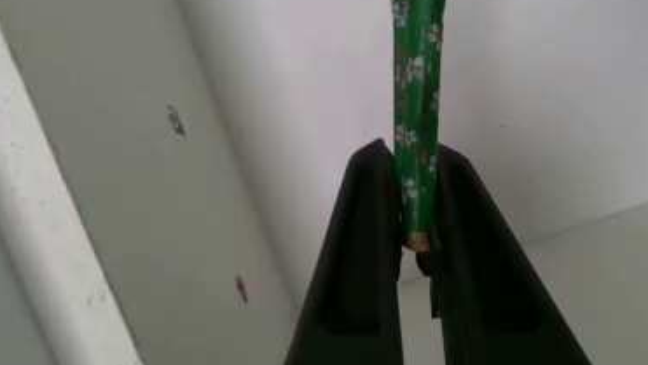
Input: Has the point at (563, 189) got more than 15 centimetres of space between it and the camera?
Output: Yes.
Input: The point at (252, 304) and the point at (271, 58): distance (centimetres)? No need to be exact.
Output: 11 centimetres.
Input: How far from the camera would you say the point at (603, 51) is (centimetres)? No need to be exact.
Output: 23 centimetres.
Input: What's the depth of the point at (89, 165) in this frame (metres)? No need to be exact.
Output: 0.14 metres.
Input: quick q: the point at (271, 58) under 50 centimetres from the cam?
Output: Yes.
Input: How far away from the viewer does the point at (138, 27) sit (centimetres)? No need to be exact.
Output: 20 centimetres.
